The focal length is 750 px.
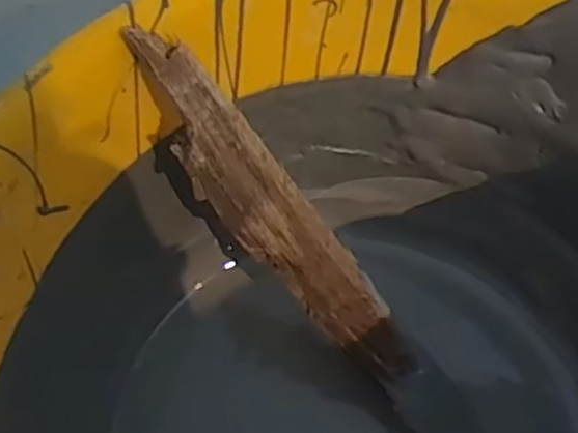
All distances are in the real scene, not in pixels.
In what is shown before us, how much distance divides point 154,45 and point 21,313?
0.07 m

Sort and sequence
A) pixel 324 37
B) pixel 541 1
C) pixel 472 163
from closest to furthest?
pixel 541 1
pixel 324 37
pixel 472 163

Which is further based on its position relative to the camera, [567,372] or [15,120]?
[567,372]

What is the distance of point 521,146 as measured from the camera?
0.717 feet

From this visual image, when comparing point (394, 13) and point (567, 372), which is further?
point (567, 372)

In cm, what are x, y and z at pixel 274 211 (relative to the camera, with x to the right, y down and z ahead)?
(-0.4, -0.1, 19.0)

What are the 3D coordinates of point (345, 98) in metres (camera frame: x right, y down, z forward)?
(0.016, -0.035, 0.222)

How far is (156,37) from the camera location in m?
0.17

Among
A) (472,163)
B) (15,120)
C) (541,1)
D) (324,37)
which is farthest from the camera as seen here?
(472,163)

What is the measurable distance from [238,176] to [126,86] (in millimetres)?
35

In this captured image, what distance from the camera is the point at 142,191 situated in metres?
0.21

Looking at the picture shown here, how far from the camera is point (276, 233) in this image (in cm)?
19.2

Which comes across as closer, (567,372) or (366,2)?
(366,2)

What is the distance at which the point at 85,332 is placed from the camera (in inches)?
8.69

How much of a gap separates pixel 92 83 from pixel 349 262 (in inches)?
3.30

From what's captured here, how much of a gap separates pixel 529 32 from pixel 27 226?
131 mm

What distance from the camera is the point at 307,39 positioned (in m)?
0.20

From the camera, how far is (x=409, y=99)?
0.718ft

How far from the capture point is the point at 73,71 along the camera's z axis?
0.544 feet

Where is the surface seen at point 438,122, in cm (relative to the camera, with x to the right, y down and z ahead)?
(4.4, -2.8, 22.5)

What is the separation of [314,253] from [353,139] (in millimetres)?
54

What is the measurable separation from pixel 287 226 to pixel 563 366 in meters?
0.12

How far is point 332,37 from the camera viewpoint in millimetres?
203
